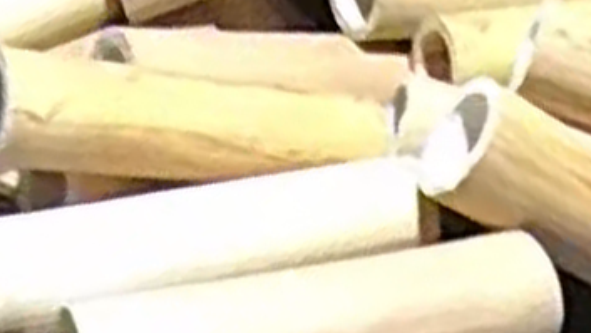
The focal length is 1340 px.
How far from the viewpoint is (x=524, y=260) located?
1.668ft

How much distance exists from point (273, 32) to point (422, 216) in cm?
15.0

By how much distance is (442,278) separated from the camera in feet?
1.629

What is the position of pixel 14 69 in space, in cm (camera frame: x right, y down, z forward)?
(-10.4, -3.6, 49.7)

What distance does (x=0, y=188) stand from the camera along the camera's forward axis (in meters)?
0.600

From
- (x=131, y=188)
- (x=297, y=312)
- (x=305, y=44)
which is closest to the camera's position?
(x=297, y=312)

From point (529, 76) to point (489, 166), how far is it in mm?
103

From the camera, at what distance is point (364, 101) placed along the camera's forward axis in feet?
1.973

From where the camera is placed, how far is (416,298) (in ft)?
1.610

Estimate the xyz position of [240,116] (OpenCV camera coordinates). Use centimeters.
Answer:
(-2.3, -2.1, 54.9)

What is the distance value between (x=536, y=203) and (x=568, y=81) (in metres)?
0.095

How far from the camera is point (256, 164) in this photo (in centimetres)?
54.8

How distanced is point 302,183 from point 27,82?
12.0 cm

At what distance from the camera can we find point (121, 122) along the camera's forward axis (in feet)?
1.685

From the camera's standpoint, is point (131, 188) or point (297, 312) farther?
point (131, 188)

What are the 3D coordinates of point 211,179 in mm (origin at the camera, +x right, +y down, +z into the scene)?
(-34, 5, 543)

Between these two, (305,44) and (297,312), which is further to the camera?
(305,44)

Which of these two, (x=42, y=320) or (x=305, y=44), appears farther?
(x=305, y=44)

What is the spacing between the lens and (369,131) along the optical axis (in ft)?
1.950

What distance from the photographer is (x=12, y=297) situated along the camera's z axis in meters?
0.496

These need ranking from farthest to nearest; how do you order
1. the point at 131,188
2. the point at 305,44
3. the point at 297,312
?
the point at 305,44 → the point at 131,188 → the point at 297,312

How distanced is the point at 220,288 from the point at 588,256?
0.154 metres

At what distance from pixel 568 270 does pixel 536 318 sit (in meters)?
0.043
